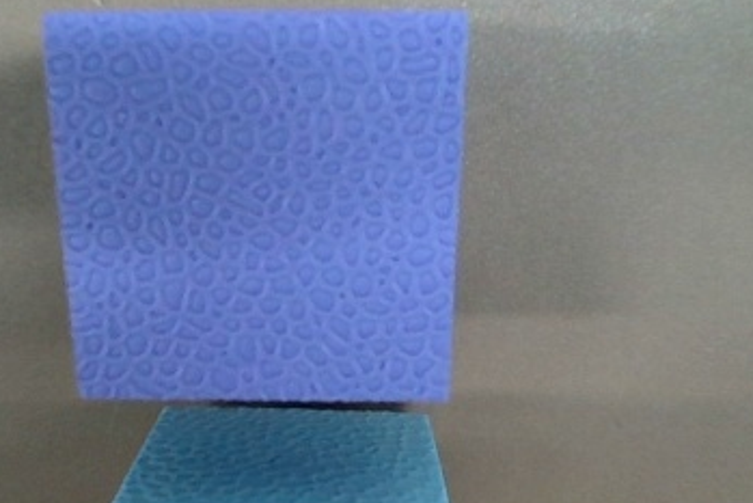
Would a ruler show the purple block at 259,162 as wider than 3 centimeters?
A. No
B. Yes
B. Yes
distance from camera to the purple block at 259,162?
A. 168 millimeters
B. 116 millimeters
B. 116 millimeters
